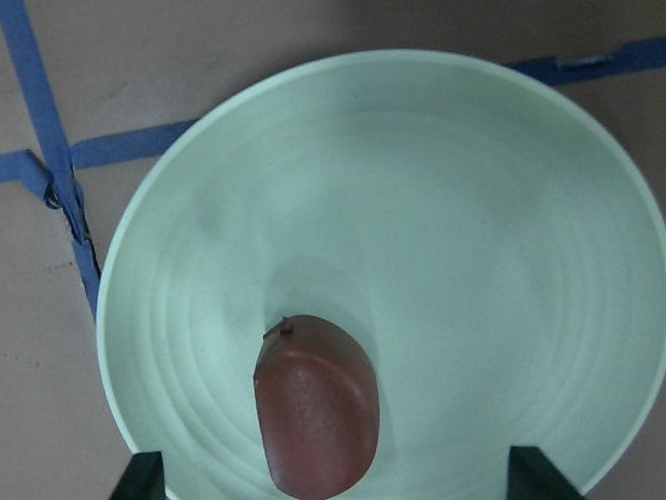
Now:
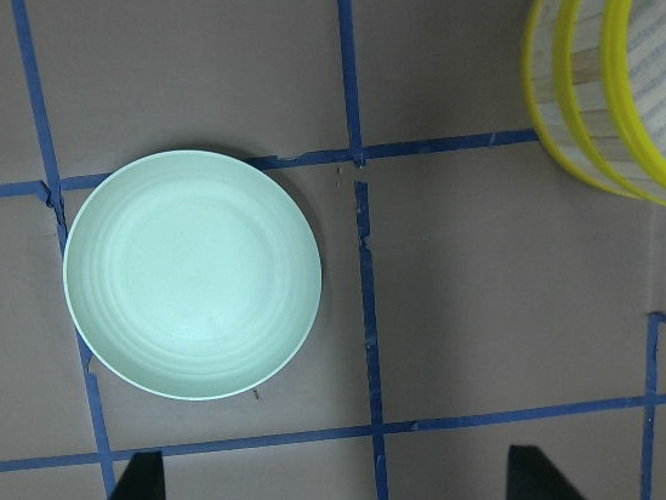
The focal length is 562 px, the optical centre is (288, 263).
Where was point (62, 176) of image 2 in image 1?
[73, 138]
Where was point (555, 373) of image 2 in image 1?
out of view
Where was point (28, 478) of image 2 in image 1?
out of view
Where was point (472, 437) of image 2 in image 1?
out of view
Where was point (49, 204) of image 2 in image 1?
[51, 201]
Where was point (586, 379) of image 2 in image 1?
out of view
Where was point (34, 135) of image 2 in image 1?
[1, 47]
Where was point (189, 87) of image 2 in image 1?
out of view
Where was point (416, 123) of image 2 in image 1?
out of view
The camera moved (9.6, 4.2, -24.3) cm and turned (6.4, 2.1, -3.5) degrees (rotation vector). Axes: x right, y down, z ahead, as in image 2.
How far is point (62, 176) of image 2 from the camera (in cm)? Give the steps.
Match in image 1: (73, 138)
Lens distortion: small
With the camera's turn undone = (73, 138) rotated by (-6.4, -2.1, 3.5) degrees = (60, 188)
Disparity in y = 188 - 176 = 12 px
Pixels from centre = 188 - 263 = -75 px
Depth = (focal length * move down - pixels from centre * move ahead) / disparity = (562 * 4.2 - (-75) * (-24.3)) / 12 = (2360.4 - 1822.5) / 12 = 537.9 / 12 = 44.8 cm
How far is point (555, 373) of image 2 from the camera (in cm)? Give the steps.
Match in image 1: out of view, so can't triangulate
Depth ≈ 48.7 cm
